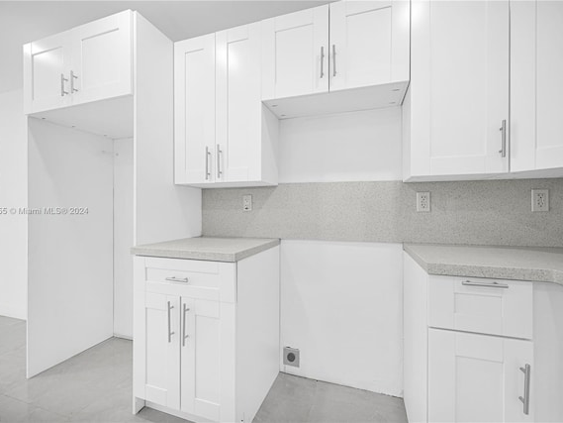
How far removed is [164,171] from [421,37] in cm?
168

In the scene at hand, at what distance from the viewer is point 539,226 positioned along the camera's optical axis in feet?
5.04

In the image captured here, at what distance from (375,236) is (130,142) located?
87.7 inches

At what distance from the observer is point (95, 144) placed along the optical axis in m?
2.35

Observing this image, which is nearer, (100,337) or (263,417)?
(263,417)

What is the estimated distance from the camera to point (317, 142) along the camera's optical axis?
194 centimetres

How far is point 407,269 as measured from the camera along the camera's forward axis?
63.9 inches

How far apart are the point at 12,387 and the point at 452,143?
3.05 m

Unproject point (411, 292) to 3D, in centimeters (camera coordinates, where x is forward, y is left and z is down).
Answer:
(147, -70, 44)

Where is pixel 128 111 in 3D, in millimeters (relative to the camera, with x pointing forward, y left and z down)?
(1830, 1045, -679)

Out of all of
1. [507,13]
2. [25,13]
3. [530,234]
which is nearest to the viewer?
[507,13]

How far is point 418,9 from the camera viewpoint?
4.58 feet

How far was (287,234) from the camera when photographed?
77.8 inches

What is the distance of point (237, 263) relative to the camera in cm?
138

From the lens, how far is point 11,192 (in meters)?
2.94

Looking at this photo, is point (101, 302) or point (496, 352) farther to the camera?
point (101, 302)

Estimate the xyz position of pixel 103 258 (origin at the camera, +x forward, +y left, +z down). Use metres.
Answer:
(2.43, 1.61, 0.42)

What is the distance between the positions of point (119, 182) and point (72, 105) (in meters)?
0.87

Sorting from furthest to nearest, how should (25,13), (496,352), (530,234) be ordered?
1. (25,13)
2. (530,234)
3. (496,352)

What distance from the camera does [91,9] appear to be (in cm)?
184

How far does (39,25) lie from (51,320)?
2221 mm

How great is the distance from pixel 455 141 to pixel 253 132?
1.11 meters

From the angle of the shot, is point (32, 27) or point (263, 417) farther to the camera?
point (32, 27)
